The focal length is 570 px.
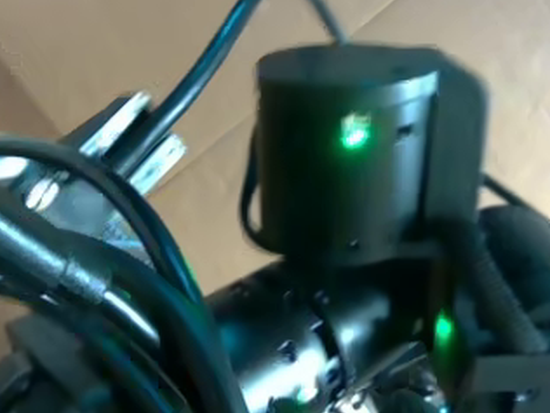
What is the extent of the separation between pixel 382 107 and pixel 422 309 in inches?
3.30

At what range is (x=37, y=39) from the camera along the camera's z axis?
83.8 centimetres

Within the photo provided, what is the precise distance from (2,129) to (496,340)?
0.73 metres

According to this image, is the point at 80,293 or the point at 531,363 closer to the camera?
the point at 80,293

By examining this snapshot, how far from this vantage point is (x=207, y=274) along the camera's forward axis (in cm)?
90.6

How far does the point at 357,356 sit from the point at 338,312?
0.02m

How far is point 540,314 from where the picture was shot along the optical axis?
0.595ft

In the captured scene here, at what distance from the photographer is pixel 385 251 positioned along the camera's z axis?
17.8 centimetres

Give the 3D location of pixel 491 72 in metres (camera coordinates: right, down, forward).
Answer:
(0.299, -0.185, 0.805)

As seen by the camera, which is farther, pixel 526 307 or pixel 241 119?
pixel 241 119

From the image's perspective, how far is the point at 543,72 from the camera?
2.623 feet

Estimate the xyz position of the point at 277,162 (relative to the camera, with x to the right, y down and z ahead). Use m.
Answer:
(0.001, -0.013, 0.172)

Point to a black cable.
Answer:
(140, 270)

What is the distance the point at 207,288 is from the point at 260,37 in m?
0.40

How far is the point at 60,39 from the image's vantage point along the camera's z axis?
0.83 m

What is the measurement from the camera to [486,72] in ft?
2.64

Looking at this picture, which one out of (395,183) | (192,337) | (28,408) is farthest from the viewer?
(395,183)

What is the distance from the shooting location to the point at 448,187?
0.585 feet
